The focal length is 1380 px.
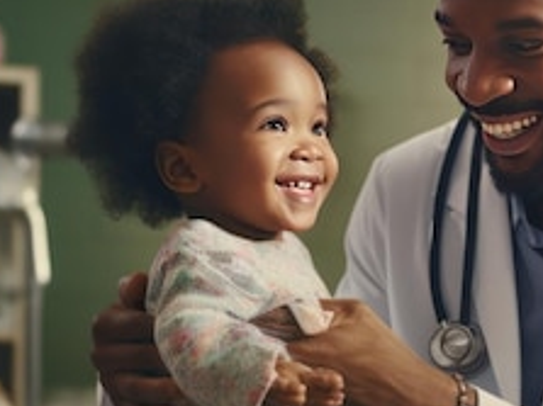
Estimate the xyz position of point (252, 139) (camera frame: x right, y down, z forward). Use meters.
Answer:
(-0.02, -0.05, 1.14)

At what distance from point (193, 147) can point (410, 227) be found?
34cm

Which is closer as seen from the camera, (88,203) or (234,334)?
(234,334)

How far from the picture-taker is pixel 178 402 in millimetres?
1144

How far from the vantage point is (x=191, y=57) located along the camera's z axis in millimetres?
1179

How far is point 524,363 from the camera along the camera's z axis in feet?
4.41

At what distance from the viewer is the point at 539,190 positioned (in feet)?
4.21

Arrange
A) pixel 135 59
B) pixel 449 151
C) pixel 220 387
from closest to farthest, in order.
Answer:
pixel 220 387 < pixel 135 59 < pixel 449 151

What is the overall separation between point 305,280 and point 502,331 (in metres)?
0.24

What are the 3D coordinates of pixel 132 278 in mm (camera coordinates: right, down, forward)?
(-122, 67, 1233)

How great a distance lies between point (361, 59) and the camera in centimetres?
459

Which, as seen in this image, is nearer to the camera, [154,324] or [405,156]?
[154,324]

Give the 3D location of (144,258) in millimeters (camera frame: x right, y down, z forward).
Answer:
(-392, 175, 4327)

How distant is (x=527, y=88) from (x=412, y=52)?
3.45 metres

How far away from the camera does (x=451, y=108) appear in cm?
430

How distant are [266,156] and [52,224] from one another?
319cm

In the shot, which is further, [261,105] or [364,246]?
[364,246]

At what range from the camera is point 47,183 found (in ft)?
13.9

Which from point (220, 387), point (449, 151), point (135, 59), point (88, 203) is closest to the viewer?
point (220, 387)

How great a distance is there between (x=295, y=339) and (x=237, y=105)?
21cm

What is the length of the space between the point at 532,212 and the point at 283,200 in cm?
38

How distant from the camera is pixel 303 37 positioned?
122cm

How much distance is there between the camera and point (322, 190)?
118 centimetres
